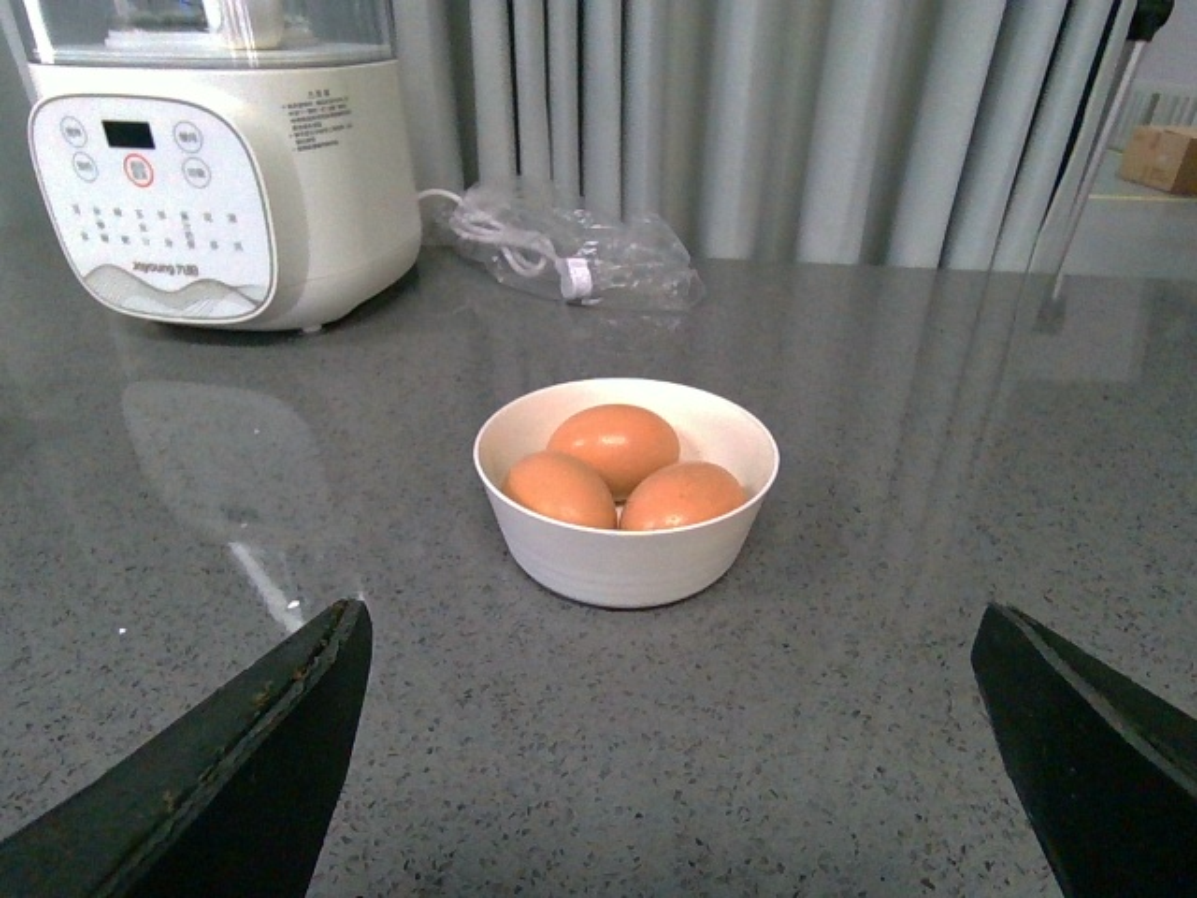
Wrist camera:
Choose which is longer in real life, the white bowl at (612, 569) or the egg at (683, 494).
The white bowl.
In the photo, is the big cream appliance at (217, 141) right or left of the egg at (683, 494)?
Left.
Along the camera's axes, how far is it from the white bowl at (612, 569) to the big cream appliance at (217, 141) in each of left/right, up/down and forward/back?
Left 21.6 centimeters, up 21.4 centimeters and forward 15.4 centimeters.
In image coordinates, must the egg at (683, 494) move up or down to reach the big cream appliance at (217, 141)?
Up.
Which is it for the big cream appliance at (217, 141) to reach the egg at (683, 494): farther from the camera, or closer to it?
Closer.
